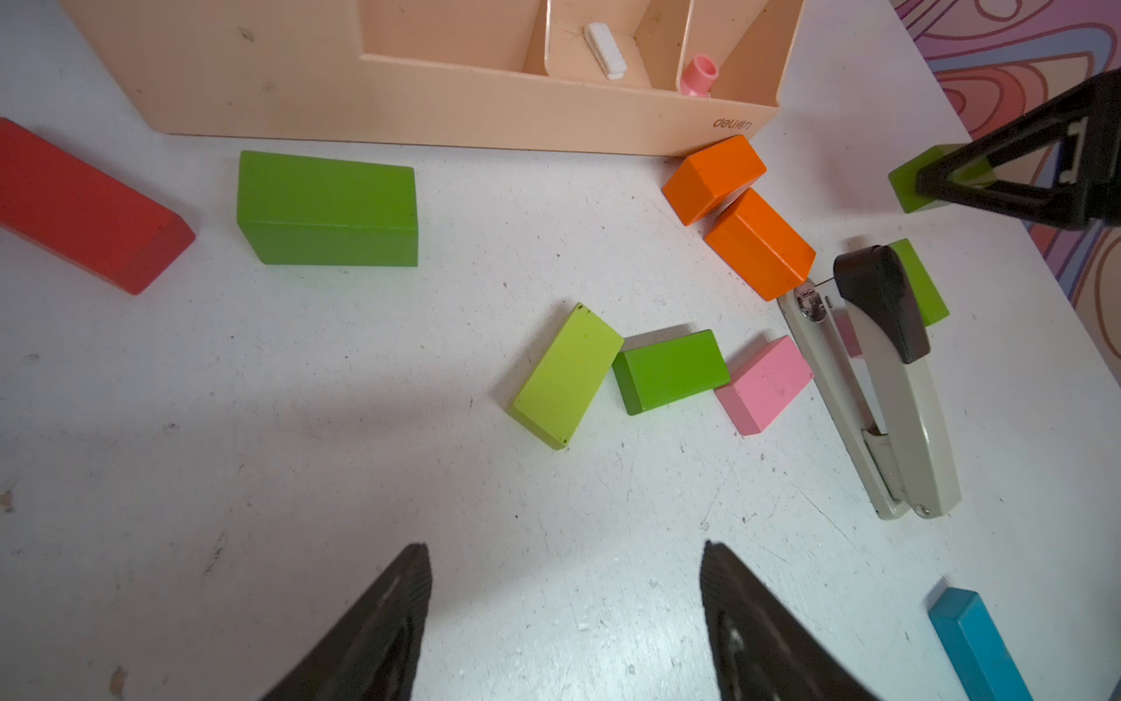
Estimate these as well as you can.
Width-wise, the pink block at (763, 385) comes in at 3.2 centimetres.
Of the pink block at (763, 385) and the lime block at (567, 375), the shallower in depth is the lime block.
